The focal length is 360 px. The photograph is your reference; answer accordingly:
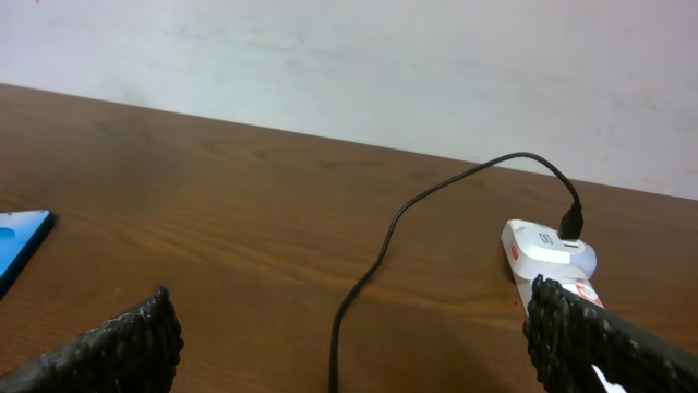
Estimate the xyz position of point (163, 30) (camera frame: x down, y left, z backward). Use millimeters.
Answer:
(-280, 310, -597)

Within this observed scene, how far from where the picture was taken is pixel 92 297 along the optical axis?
0.973 ft

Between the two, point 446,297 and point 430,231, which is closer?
point 446,297

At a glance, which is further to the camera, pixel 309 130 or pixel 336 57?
pixel 309 130

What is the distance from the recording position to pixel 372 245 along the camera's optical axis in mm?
384

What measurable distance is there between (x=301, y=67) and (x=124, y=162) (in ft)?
0.996

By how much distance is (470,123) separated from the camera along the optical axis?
580 mm

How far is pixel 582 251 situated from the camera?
1.015 ft

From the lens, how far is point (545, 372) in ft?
0.273

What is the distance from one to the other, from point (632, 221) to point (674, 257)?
0.069 meters

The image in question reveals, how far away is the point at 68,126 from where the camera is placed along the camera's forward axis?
23.24 inches

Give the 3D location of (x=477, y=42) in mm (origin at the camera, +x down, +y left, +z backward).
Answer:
(-225, -195, -521)

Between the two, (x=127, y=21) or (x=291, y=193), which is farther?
(x=127, y=21)

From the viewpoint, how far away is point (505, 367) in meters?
0.269

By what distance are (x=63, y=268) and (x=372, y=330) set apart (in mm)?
287

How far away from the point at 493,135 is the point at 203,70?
0.510 metres

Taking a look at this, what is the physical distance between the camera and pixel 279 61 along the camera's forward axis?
0.586 meters
